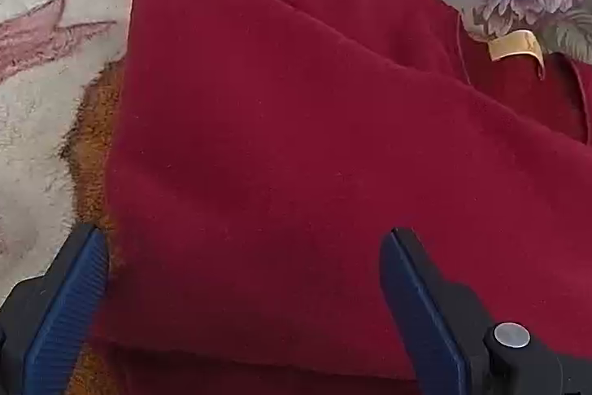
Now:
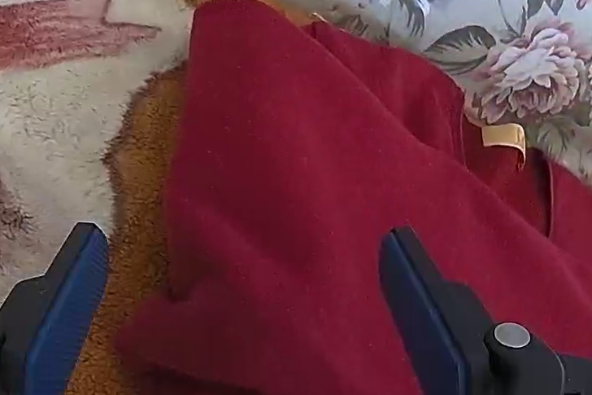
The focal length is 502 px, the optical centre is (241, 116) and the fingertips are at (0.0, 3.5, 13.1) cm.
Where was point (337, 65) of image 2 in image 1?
[296, 14]
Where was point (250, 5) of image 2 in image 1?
out of view
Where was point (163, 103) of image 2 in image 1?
[117, 89]
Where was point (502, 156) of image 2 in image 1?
[515, 68]
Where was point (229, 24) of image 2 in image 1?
out of view
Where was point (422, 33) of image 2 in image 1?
out of view
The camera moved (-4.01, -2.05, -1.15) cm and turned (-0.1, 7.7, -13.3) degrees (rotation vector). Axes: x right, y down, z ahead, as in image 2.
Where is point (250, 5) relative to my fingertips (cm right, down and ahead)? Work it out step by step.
Same point in image 1: out of view, so can't triangulate
Depth by eye: about 19.7 cm
Right of the camera = (x - centre x) * depth / focal length = (250 - 241) * 19.7 / 502 = 0.4 cm
Down from the camera = (y - centre y) * depth / focal length = (5 - 116) * 19.7 / 502 = -4.4 cm
From the fingertips = (right, down, depth) - fingertips = (0.4, -4.4, 19.7) - (0.0, 3.5, 13.1) = (0.4, -7.9, 6.6) cm
Between the fingers? no
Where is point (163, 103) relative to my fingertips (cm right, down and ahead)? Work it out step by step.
Same point in image 1: (117, 89)
Lens distortion: small
Without the rotation = (117, 89) rotated by (0.1, -7.7, 13.3) degrees = (53, 50)
Disparity in x = 53 - 163 = -110 px
Pixels from centre = 53 - 241 = -188 px
Depth = (focal length * move right - pixels from centre * move ahead) / disparity = (502 * (-4.01) - (-188) * (-1.15)) / (-110) = (-2013.02 - 216.2) / (-110) = -2229.22 / (-110) = 20.3 cm
Right of the camera = (x - centre x) * depth / focal length = (163 - 241) * 20.3 / 502 = -3.2 cm
Down from the camera = (y - centre y) * depth / focal length = (103 - 116) * 20.3 / 502 = -0.5 cm
From the fingertips = (right, down, depth) - fingertips = (-3.2, -0.5, 20.3) - (0.0, 3.5, 13.1) = (-3.2, -4.0, 7.2) cm
Between the fingers? no
